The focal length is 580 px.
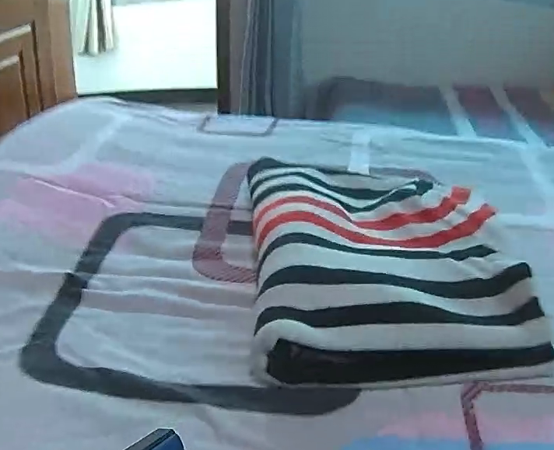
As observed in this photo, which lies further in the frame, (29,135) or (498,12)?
(498,12)

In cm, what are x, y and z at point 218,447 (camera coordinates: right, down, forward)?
(-4.0, 13.8, 34.7)

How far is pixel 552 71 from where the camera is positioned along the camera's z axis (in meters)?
2.07

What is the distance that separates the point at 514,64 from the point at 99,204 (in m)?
1.94

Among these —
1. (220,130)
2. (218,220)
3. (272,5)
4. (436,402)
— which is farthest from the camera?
(272,5)

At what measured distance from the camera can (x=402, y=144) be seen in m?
0.78

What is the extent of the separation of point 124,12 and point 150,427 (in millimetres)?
3844

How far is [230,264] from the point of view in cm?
53.2

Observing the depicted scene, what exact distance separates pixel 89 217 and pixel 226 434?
326mm

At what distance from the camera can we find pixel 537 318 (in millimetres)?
396

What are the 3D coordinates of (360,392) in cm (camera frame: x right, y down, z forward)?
(5.6, 11.5, 38.3)

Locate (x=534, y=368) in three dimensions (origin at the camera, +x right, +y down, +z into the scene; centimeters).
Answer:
(19.3, 10.7, 39.7)

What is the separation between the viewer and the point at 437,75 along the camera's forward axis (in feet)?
7.04

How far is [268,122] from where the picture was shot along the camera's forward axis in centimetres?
84.9

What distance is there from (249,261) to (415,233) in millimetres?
153

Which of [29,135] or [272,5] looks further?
[272,5]

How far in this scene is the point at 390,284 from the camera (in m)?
0.41

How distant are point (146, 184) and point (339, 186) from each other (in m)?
0.23

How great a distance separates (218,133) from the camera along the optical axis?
80.6 cm

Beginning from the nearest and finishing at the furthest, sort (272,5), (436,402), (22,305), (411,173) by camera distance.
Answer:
(436,402), (22,305), (411,173), (272,5)

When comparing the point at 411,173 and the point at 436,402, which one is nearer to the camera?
the point at 436,402

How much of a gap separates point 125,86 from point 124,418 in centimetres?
356.2

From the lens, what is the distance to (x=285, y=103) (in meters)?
2.15
